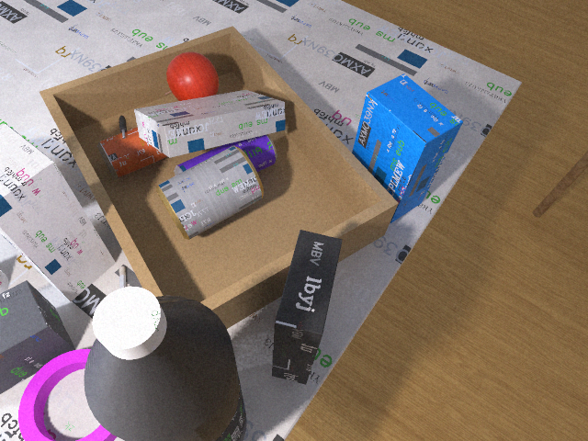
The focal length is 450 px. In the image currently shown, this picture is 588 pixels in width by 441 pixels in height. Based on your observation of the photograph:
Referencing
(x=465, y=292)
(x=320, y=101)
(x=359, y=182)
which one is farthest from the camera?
(x=465, y=292)

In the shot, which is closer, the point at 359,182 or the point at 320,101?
the point at 359,182

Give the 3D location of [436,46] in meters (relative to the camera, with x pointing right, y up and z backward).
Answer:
(0.265, 0.322, -0.831)

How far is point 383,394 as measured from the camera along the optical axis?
1.09 m

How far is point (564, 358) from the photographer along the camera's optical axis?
116.2cm

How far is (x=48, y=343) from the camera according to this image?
45.6 centimetres

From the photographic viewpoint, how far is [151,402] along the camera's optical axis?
0.758 ft

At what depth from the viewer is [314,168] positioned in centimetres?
65.5

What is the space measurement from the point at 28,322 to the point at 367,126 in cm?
42.3

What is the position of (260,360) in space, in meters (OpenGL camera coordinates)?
(-0.038, -0.157, -0.504)

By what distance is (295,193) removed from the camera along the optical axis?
0.63m

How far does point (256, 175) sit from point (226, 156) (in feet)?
0.14

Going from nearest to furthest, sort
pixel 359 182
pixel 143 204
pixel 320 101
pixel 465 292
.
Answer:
1. pixel 359 182
2. pixel 143 204
3. pixel 320 101
4. pixel 465 292

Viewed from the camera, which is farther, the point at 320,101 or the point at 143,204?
the point at 320,101

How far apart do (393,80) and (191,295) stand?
0.35 m

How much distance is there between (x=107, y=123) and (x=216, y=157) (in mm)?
252

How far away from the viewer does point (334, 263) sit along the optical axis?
38.4 cm

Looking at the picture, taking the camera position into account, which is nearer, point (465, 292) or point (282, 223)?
point (282, 223)

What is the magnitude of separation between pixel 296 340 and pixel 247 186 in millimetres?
212

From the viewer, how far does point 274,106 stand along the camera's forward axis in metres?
0.58

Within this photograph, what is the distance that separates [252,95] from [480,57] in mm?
1523

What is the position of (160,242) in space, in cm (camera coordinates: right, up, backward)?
(-17.1, -2.8, -57.5)

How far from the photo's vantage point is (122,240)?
1.615 ft
